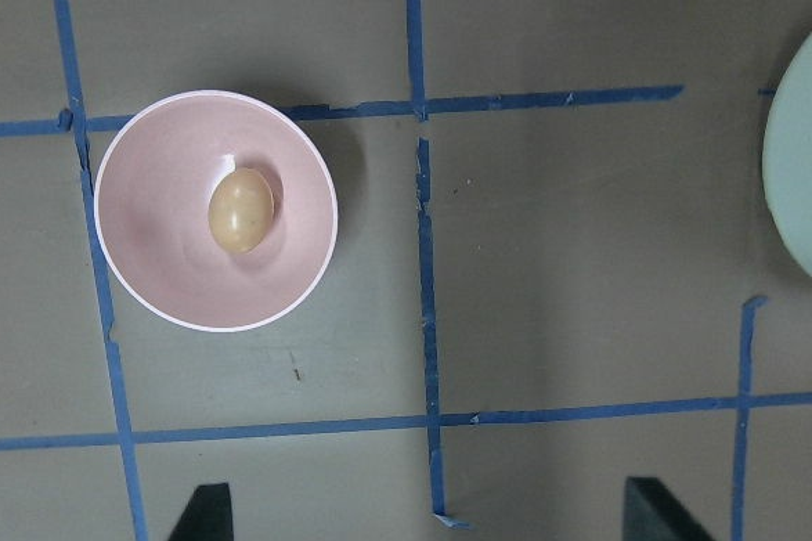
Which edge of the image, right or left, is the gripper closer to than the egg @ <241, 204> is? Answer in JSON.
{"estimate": "right"}

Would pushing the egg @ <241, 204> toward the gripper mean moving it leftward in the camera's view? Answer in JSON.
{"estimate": "no"}

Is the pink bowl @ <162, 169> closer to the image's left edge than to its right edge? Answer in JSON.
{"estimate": "yes"}

